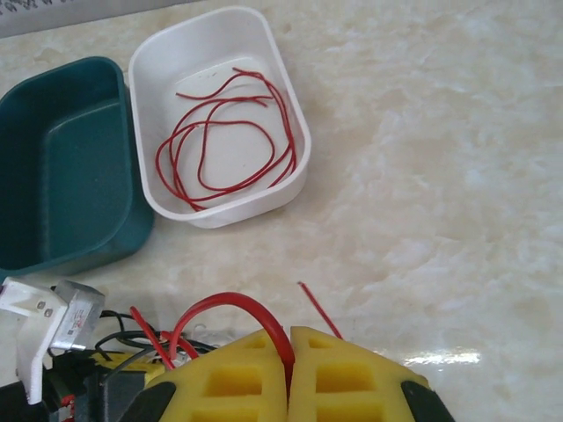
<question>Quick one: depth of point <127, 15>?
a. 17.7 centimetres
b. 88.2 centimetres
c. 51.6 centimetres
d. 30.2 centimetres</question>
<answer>c</answer>
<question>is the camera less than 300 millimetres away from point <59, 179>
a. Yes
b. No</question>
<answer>b</answer>
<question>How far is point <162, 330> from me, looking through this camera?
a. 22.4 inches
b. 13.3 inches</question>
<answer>b</answer>
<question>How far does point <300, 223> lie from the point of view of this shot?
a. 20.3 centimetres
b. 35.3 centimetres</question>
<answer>b</answer>
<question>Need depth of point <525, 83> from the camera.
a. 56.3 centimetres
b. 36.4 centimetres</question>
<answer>b</answer>
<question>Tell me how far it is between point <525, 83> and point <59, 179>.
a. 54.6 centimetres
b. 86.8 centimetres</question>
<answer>a</answer>
